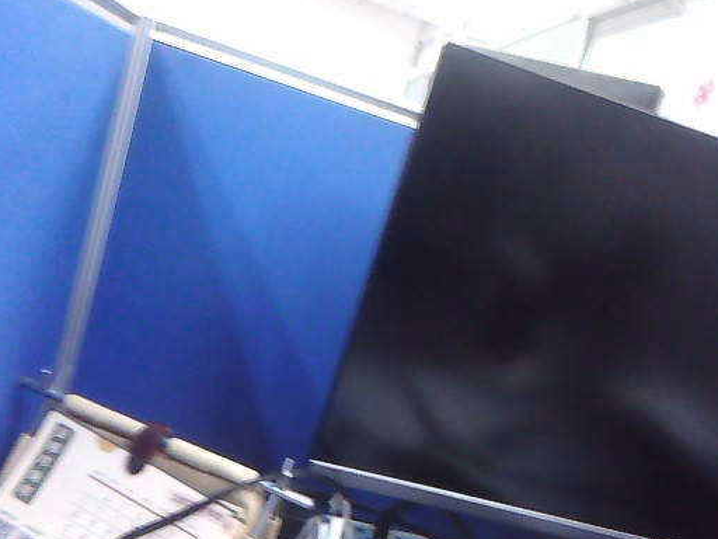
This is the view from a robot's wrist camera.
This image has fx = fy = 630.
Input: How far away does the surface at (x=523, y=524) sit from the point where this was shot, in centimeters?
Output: Roughly 56.0 centimeters.
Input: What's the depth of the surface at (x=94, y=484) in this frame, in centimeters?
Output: About 48.2 centimeters.
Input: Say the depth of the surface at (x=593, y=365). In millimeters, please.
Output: About 524 millimeters from the camera.
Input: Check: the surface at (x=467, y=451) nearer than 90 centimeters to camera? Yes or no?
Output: yes
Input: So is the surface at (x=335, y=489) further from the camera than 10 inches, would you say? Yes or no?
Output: yes
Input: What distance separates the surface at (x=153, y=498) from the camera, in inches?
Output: 18.8 inches from the camera.
